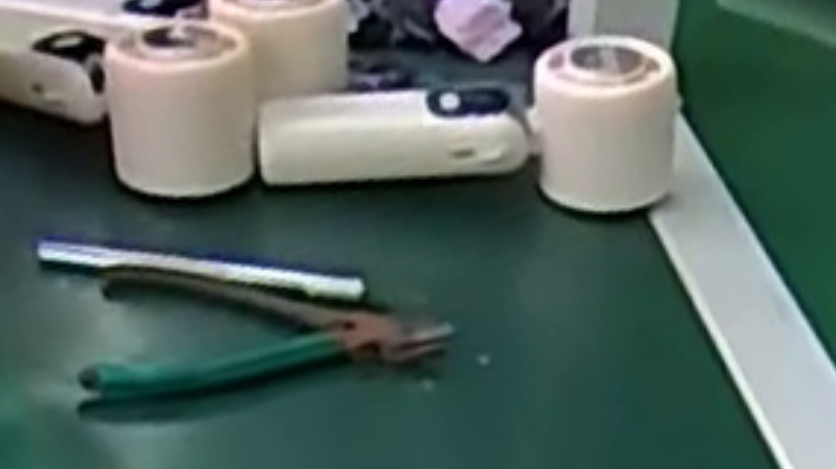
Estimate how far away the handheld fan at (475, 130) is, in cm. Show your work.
Edge pixels: (259, 125), (675, 125)
Real span ≈ 17.1 cm
Apparent span = 675 - 259 = 416 px
Focal length ≈ 1960 px
Distance = focal length · real span / apparent span = 1960 · 17.1 / 416 = 80.6 cm
